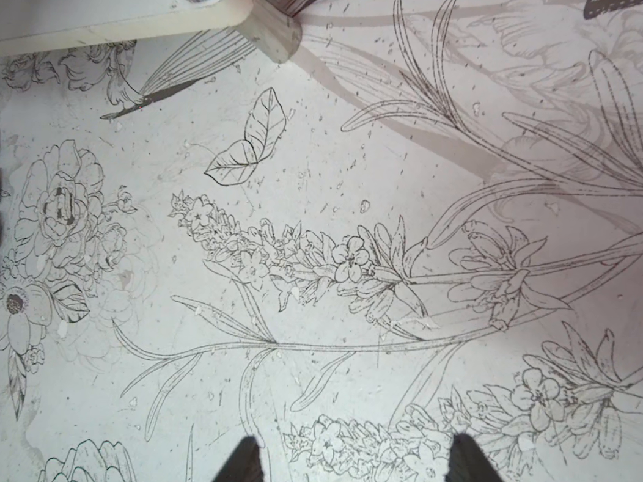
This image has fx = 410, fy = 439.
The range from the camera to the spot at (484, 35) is 0.189 m.
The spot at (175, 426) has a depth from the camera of 0.258 m.
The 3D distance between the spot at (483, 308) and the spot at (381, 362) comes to 0.054 m.
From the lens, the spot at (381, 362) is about 0.199 m away.
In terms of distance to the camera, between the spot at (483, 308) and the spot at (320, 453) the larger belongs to the spot at (320, 453).
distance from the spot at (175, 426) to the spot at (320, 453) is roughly 0.099 m
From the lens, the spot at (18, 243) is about 0.359 m away.
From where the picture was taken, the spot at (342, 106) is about 0.223 m away.
